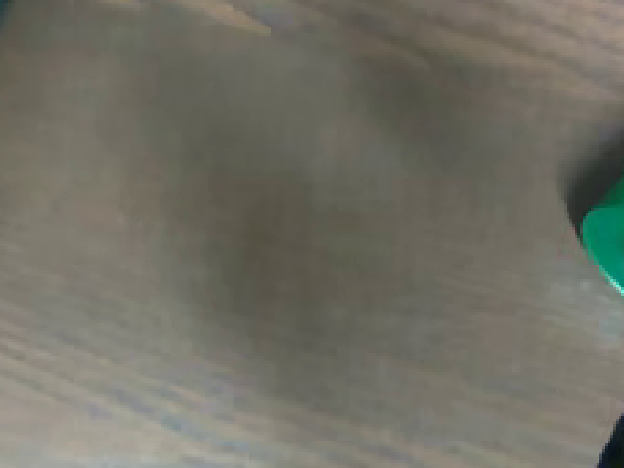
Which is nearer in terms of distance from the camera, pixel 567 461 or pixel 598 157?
pixel 567 461

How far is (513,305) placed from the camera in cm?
37.6

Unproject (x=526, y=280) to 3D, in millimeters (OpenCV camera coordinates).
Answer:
(84, 18, 379)

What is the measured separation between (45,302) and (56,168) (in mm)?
59

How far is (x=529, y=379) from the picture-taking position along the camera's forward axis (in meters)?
0.369

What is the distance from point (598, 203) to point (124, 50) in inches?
8.39

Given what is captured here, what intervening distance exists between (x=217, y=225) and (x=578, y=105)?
0.164 metres

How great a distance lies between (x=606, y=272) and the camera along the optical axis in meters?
0.372

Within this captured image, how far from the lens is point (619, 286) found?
0.370 m

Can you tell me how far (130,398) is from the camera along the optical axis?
355mm

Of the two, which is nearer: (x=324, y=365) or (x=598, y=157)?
(x=324, y=365)

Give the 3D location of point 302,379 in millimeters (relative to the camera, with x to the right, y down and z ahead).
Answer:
(-5, 57, 362)

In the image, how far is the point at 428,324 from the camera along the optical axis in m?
0.372

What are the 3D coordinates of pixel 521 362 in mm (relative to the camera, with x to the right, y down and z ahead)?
(79, 49, 371)

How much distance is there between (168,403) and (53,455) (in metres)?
0.049

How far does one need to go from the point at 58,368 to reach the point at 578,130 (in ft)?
0.788

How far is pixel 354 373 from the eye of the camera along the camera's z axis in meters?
0.364

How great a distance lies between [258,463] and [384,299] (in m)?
0.082

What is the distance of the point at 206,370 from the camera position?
0.360m

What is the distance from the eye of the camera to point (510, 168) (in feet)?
1.286
